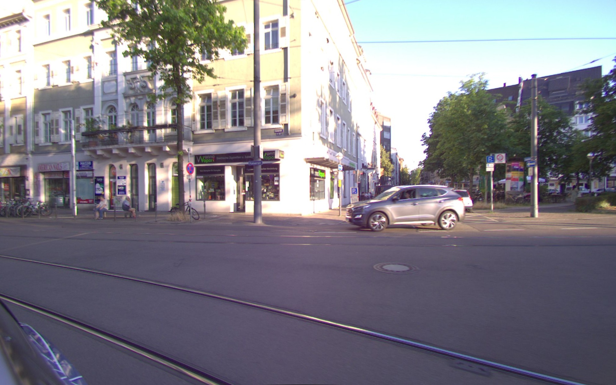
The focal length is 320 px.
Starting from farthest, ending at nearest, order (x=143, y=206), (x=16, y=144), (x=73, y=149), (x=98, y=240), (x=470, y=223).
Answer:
1. (x=16, y=144)
2. (x=73, y=149)
3. (x=143, y=206)
4. (x=470, y=223)
5. (x=98, y=240)

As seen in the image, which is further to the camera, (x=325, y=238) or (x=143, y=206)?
(x=143, y=206)

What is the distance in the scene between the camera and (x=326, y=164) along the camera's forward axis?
20825mm

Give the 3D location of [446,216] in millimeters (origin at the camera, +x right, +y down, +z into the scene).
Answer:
(5234, 892, 11680)

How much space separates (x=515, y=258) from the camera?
659 cm

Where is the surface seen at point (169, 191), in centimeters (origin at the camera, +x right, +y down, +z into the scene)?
(-908, 0, 2180)

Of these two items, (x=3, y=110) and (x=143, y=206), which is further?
(x=3, y=110)

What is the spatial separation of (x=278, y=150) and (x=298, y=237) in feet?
31.2

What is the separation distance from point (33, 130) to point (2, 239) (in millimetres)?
20761

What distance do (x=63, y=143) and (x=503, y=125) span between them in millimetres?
33402

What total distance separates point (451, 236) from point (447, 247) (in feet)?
7.70

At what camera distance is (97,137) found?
2258 cm

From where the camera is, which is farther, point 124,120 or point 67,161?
point 67,161

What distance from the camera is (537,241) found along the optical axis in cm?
908

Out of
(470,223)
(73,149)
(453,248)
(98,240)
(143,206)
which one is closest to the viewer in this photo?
(453,248)

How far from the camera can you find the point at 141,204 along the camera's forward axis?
2236 cm

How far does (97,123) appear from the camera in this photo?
23191mm

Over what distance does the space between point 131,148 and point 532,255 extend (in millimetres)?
22312

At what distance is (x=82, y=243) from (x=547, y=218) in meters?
21.7

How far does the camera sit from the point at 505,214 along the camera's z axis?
20319mm

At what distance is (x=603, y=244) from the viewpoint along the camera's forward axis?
844 centimetres

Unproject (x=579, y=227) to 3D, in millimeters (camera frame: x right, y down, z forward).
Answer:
(10970, 1392, 12691)

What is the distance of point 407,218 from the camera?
11.5 metres
